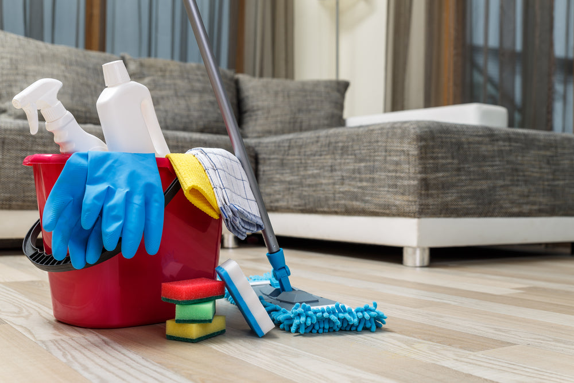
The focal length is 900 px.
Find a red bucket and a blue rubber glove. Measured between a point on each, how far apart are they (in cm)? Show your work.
Red bucket: at (134, 275), depth ≈ 134.1 cm
Blue rubber glove: at (70, 215), depth ≈ 125.0 cm
Difference in the image plane ≈ 11.7 cm
Depth difference = 134.1 - 125.0 = 9.1 cm
Distance = √(difference in the image plane² + depth difference²) = √(11.7² + 9.1²) = 14.8 cm
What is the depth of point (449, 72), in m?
3.706
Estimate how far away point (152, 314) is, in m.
1.377
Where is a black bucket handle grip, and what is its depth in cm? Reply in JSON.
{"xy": [66, 262], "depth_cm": 129.3}
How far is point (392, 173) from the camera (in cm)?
227.8
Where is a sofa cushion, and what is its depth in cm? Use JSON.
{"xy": [183, 93], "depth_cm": 318.7}
